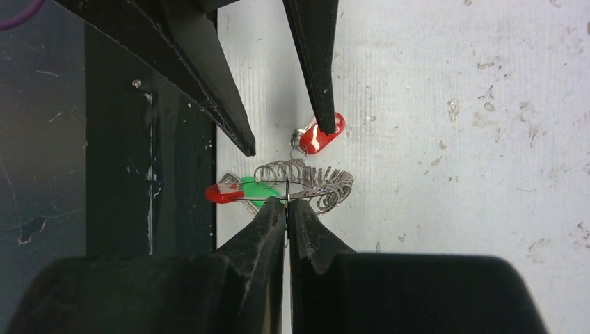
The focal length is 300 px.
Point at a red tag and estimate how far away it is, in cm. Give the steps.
Position in the image: (314, 140)
Opposite edges: (314, 124), (330, 142)
Apparent span = sqrt((330 - 314)^2 + (142 - 124)^2) = 24 px
Real span: about 2.3 cm
Depth = focal length * real span / apparent span = 300 * 2.3 / 24 = 28.8 cm
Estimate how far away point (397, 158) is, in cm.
28.5
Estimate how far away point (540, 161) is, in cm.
27.5
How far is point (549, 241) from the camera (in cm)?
27.4
